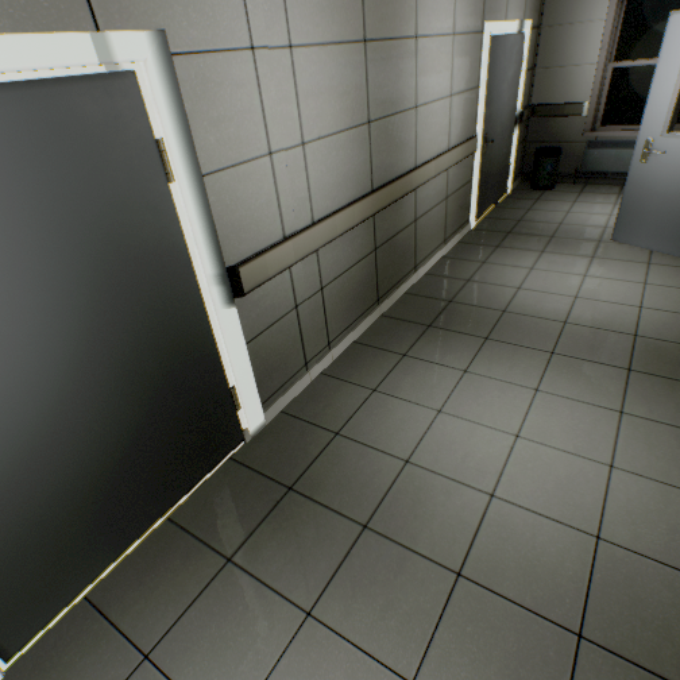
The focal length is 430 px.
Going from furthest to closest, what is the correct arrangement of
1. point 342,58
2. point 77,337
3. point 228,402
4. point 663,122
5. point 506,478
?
point 663,122, point 342,58, point 228,402, point 506,478, point 77,337

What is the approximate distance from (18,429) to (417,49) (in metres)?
3.82

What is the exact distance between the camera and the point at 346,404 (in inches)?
120

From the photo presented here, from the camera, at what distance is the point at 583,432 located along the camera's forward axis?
264cm

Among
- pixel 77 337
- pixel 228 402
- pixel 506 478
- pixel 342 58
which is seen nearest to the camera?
pixel 77 337

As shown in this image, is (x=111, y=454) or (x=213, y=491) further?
(x=213, y=491)

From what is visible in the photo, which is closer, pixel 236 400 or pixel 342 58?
pixel 236 400

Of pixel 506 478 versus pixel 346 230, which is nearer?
pixel 506 478

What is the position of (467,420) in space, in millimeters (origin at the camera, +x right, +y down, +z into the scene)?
(827, 527, 2814)

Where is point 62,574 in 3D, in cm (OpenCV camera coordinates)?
(-127, 107, 191)

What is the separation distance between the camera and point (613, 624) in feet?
5.76

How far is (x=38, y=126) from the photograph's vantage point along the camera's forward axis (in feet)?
4.88

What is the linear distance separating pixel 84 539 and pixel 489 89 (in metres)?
5.80

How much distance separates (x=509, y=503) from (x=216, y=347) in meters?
1.79

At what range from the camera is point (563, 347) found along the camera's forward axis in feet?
11.1

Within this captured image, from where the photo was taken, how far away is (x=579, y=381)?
304cm

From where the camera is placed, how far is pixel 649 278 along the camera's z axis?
4195 mm

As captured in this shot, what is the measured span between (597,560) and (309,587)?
4.37 ft

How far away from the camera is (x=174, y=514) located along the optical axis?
94.0 inches

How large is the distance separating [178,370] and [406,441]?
4.69 ft

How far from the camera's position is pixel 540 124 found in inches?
274

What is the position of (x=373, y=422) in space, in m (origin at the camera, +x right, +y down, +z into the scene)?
(0.22, 0.56, 2.87)

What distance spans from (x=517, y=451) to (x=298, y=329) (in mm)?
1611
